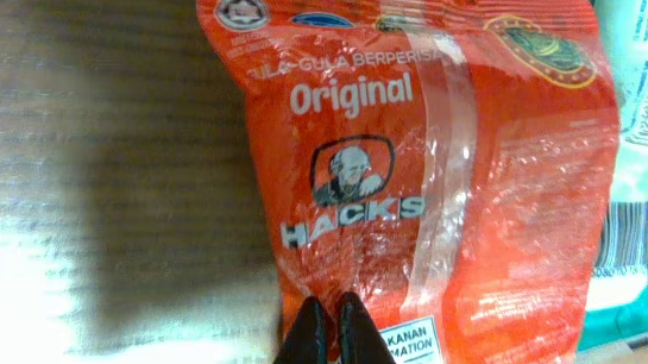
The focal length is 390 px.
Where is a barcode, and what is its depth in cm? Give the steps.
Pixel: (622, 253)
Edge pixels: (620, 275), (625, 203)
Size in pixels = sqrt((625 - 620)^2 + (275 - 203)^2) = 72 px
Actual size: about 3.1 cm
Distance from the camera = focal length * actual size / size in pixels = 390 * 3.1 / 72 = 16.8 cm
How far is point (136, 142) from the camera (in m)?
0.094
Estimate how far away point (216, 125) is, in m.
0.101
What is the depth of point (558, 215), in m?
0.097
